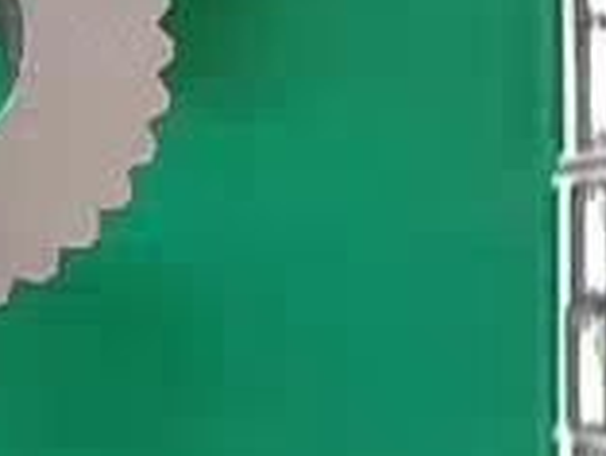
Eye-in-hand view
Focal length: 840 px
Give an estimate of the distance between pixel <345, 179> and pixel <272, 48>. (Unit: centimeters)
8.1

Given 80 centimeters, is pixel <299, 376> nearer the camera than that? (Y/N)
Y

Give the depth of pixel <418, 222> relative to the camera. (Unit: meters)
0.486

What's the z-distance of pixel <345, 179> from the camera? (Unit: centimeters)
46.2

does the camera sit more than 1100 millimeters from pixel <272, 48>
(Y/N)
N

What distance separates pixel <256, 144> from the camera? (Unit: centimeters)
43.5

